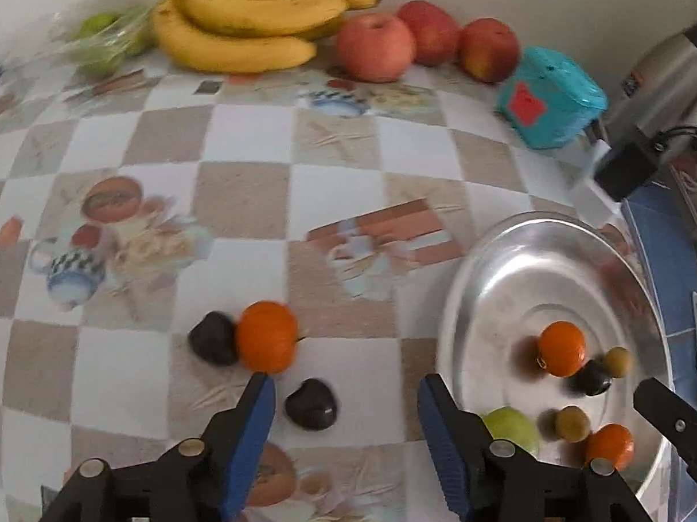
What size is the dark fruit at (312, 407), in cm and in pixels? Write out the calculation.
True size ≈ 2.5 cm
Endpoints: (296, 424), (331, 389)
Size in the image = √((331 - 296)² + (424 - 389)²) = 49 px
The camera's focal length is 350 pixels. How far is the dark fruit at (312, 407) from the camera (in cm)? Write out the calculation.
Depth = focal length × true size / size in the image = 350 × 2.5 / 49 = 17.9 cm
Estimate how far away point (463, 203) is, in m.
0.248
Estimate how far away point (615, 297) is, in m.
0.234
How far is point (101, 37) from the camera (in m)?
0.205
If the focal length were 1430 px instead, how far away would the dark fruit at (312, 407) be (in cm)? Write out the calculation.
Depth = focal length × true size / size in the image = 1430 × 2.5 / 49 = 73.0 cm
